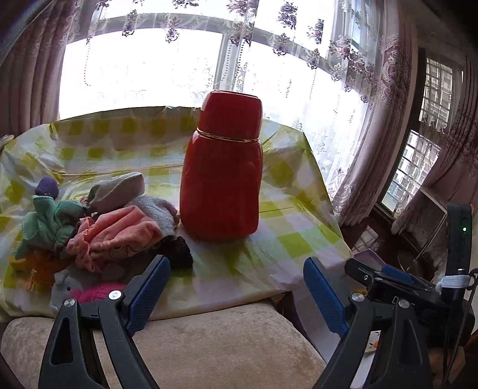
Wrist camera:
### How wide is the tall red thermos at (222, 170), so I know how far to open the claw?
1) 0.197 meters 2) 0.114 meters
2

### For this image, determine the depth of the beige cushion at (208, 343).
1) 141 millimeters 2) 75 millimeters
1

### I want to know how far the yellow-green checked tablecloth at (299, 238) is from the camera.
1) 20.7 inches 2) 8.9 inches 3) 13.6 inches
3

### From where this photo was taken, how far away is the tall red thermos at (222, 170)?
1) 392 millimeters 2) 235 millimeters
2

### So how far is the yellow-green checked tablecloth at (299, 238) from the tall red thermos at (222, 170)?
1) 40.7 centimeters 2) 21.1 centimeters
2

